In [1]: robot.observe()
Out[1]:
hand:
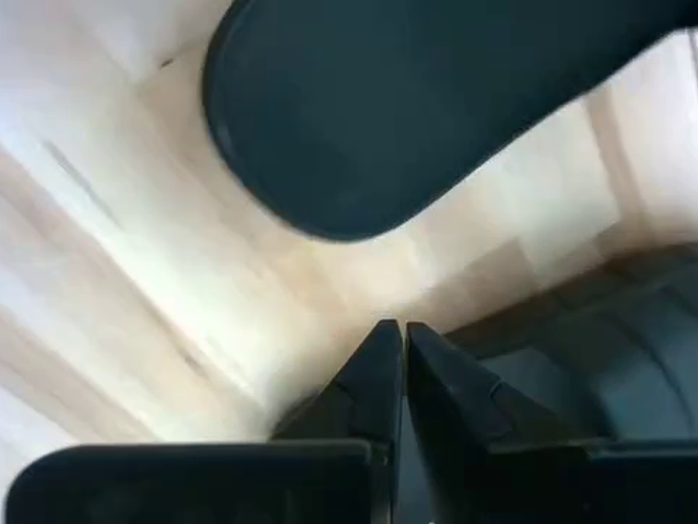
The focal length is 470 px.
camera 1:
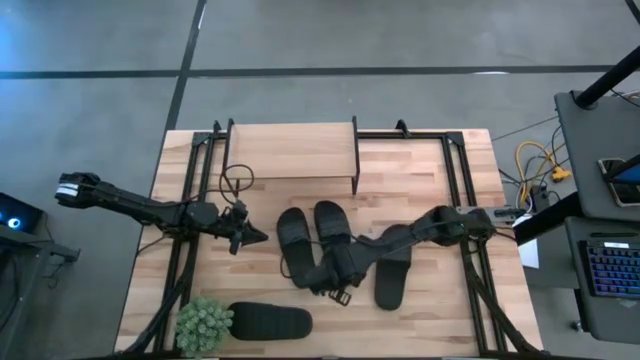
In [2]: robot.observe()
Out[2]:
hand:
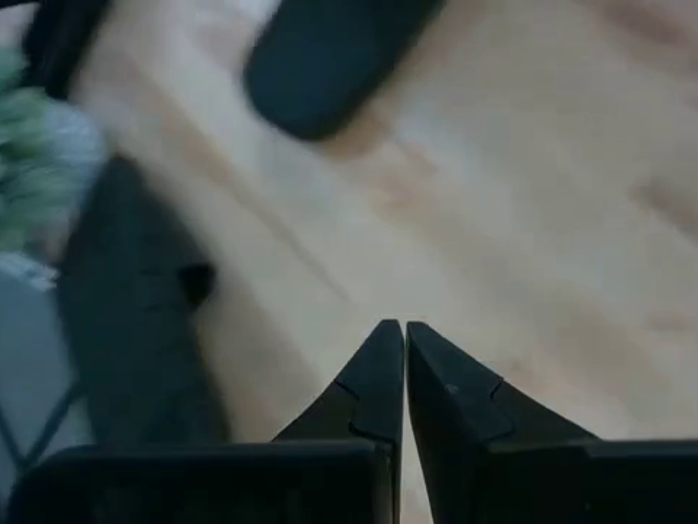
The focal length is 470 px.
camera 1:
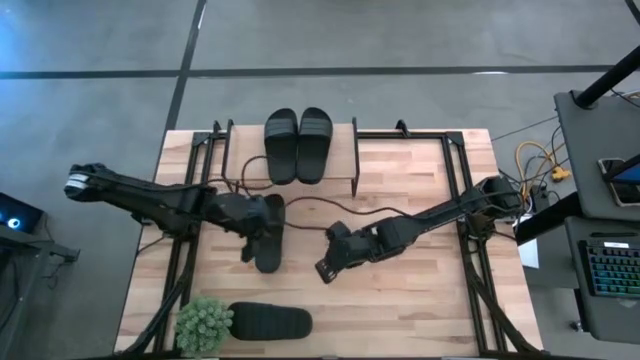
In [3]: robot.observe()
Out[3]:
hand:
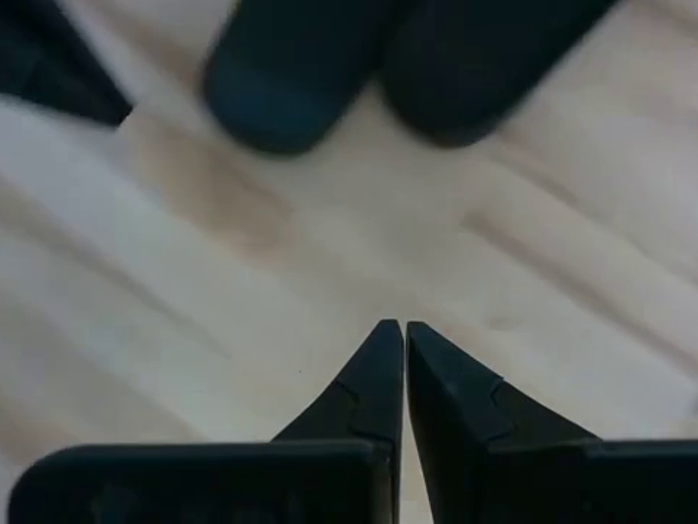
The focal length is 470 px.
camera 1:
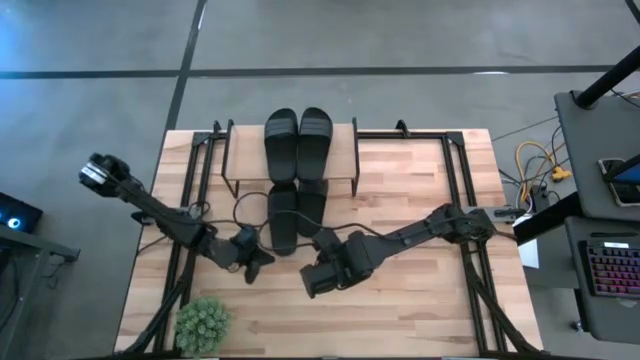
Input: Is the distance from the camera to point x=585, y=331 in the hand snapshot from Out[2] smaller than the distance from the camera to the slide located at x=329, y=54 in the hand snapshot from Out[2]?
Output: yes
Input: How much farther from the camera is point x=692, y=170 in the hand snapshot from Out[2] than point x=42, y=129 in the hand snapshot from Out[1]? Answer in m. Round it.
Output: 0.04
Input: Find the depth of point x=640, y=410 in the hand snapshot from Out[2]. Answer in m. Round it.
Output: 0.19
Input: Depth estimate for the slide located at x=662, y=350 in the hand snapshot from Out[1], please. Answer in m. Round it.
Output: 0.16
